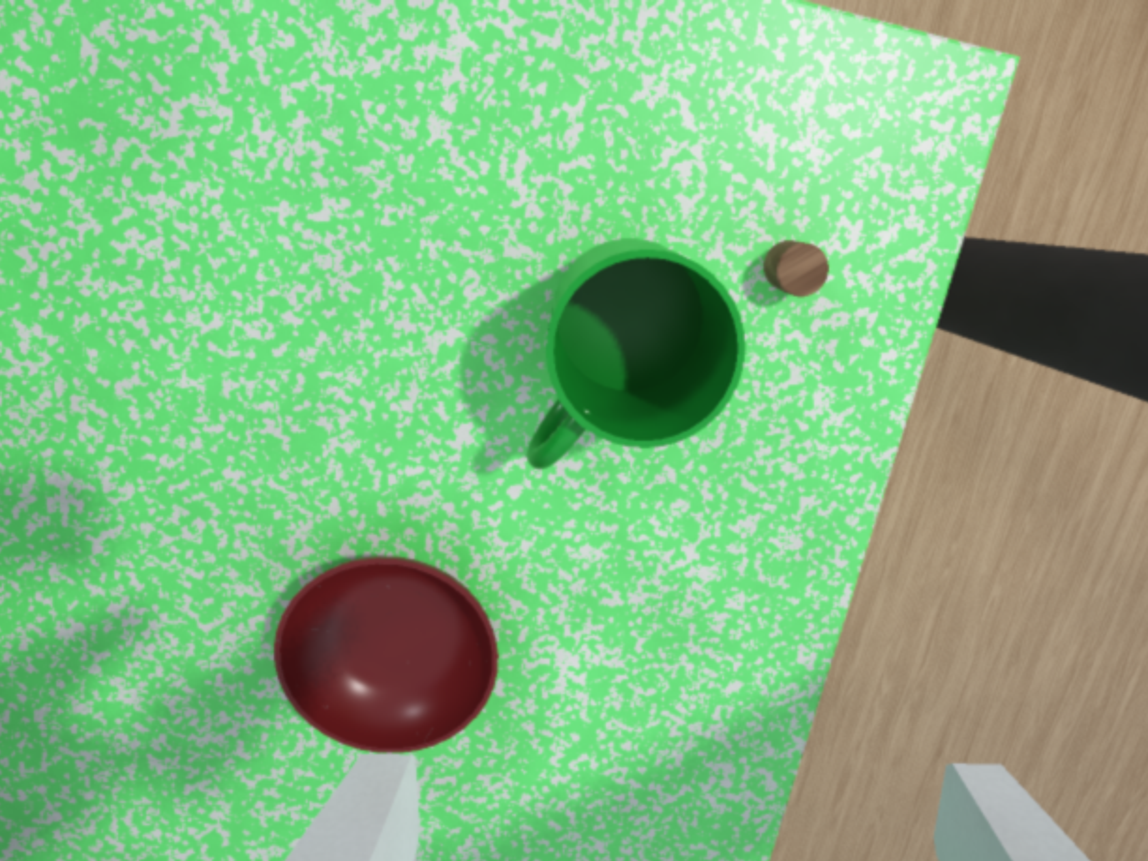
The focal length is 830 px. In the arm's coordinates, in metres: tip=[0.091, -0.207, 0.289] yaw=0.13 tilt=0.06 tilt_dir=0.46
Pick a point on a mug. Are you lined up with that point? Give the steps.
Mug: at (636, 349)
Spot straight below the gripper: (601, 359)
Error right in the picture ≈ 0.017 m
Error up in the picture ≈ 0.006 m
Picture right, in the arm's axes = (cos(yaw), sin(yaw)) = (cos(0.13), sin(0.13)) = (0.992, 0.130)
Picture up, in the arm's axes = (-sin(yaw), cos(yaw)) = (-0.130, 0.992)
Move = error right * picture right + error up * picture up = 0.017 * (0.992, 0.130) + 0.006 * (-0.130, 0.992) = (0.016, 0.008) m
New position = tip + move = (0.091, -0.207) + (0.016, 0.008) = (0.107, -0.199) m
Distance to move = sqrt(0.016^2 + 0.008^2) = 0.018 m
Lined up (within 0.02 m)? 0.018 < 0.02, so yes
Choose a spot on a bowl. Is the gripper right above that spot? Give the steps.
Bowl: at (387, 655)
Spot straight below the gripper: (601, 359)
Error right in the picture ≈ -0.115 m
Error up in the picture ≈ -0.167 m
Picture right, in the arm's axes = (cos(yaw), sin(yaw)) = (cos(0.13), sin(0.13)) = (0.992, 0.130)
Picture up, in the arm's axes = (-sin(yaw), cos(yaw)) = (-0.130, 0.992)
Move = error right * picture right + error up * picture up = -0.115 * (0.992, 0.130) + (-0.167) * (-0.130, 0.992) = (-0.092, -0.181) m
New position = tip + move = (0.091, -0.207) + (-0.092, -0.181) = (-0.001, -0.388) m
Distance to move = sqrt((-0.092)^2 + (-0.181)^2) = 0.203 m
Lined up (within 0.02 m)? 0.203 >= 0.02, so no
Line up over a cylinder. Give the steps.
Cylinder: at (796, 267)
Spot straight below the gripper: (601, 359)
Error right in the picture ≈ 0.088 m
Error up in the picture ≈ 0.051 m
Picture right, in the arm's axes = (cos(yaw), sin(yaw)) = (cos(0.13), sin(0.13)) = (0.992, 0.130)
Picture up, in the arm's axes = (-sin(yaw), cos(yaw)) = (-0.130, 0.992)
Move = error right * picture right + error up * picture up = 0.088 * (0.992, 0.130) + 0.051 * (-0.130, 0.992) = (0.081, 0.062) m
New position = tip + move = (0.091, -0.207) + (0.081, 0.062) = (0.172, -0.145) m
Distance to move = sqrt(0.081^2 + 0.062^2) = 0.102 m
Lined up before moving (within 0.02 m)? 0.102 >= 0.02, so no
